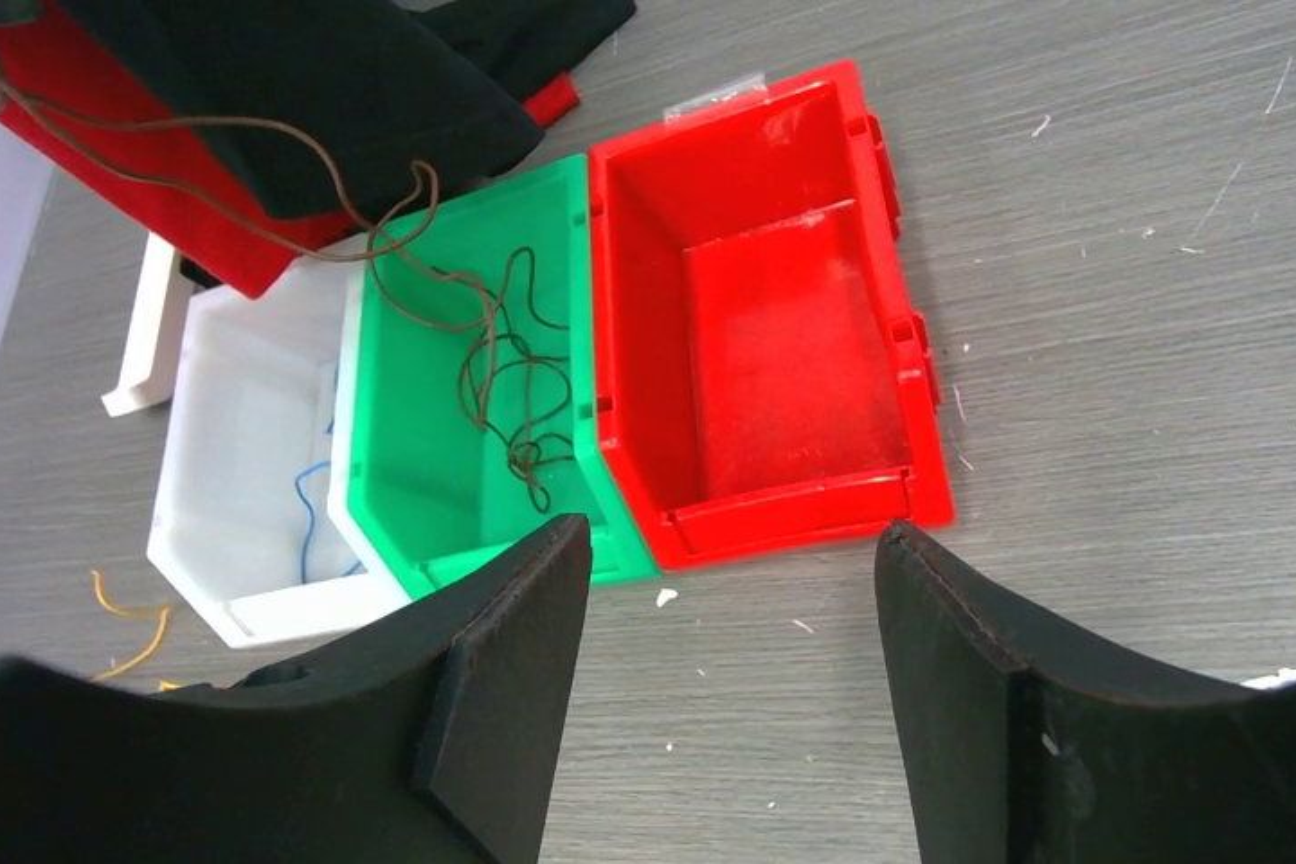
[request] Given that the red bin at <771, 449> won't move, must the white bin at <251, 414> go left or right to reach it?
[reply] right
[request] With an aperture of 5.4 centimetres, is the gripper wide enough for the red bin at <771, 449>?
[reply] No.
